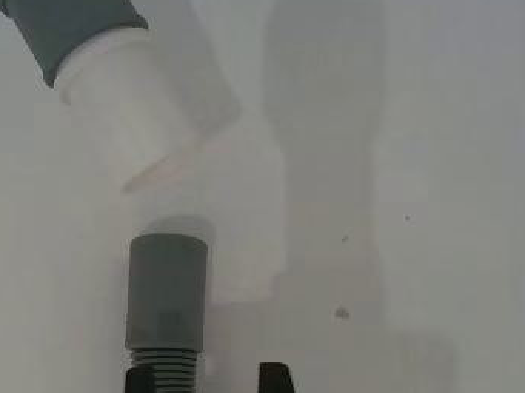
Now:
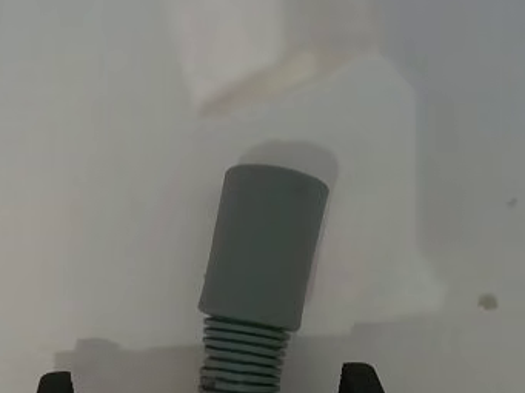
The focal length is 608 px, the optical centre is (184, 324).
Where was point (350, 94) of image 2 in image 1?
[215, 174]
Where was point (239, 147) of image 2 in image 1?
[138, 221]
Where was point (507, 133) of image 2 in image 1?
[331, 190]
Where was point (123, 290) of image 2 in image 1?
[61, 342]
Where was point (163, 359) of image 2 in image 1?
out of view
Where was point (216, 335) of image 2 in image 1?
[138, 360]
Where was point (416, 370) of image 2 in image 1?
[297, 373]
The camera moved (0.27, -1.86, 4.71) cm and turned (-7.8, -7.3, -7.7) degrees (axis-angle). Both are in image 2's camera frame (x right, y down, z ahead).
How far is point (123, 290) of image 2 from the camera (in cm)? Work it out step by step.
Same point in image 1: (61, 342)
Lens distortion: small
Corrected for the turn = (61, 342) rotated by (7.8, 7.3, 7.7) degrees = (144, 248)
Shift in y = 248 − 290 = -42 px
Pixels from centre = 248 − 324 = -76 px
Depth = (focal length × move down − pixels from centre × move ahead) / shift = (608 × (-1.86) − (-76) × 4.71) / (-42) = (-1130.88 − (-357.96)) / (-42) = -772.92 / (-42) = 18.4 cm
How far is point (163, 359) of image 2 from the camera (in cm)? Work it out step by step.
Same point in image 1: out of view, so can't triangulate
Depth ≈ 18.7 cm
